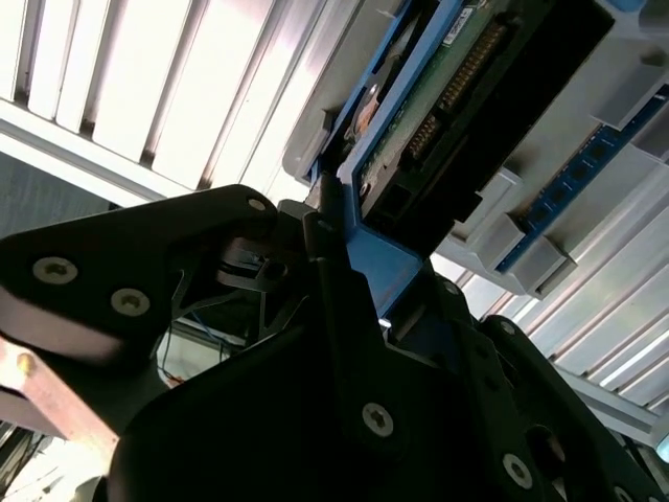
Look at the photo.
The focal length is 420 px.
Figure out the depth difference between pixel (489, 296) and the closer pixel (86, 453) 26 cm
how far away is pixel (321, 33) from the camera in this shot 23 cm
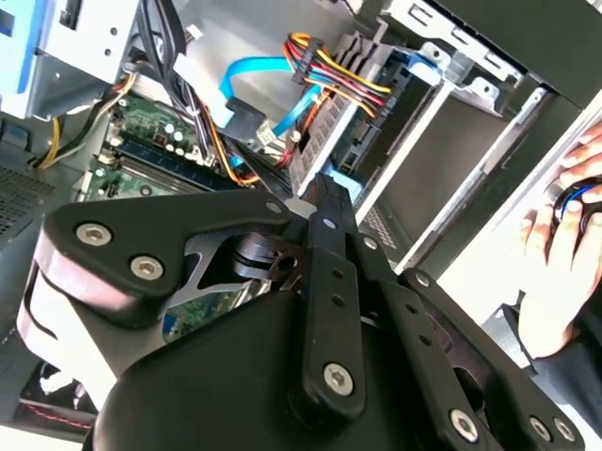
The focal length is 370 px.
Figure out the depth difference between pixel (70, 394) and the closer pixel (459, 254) 9 cm
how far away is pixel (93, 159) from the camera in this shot 35 cm
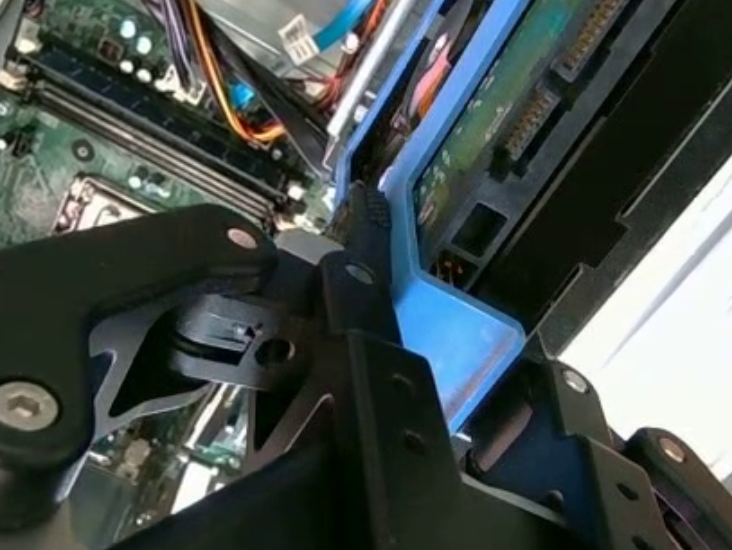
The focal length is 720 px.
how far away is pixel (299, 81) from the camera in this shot 32 cm
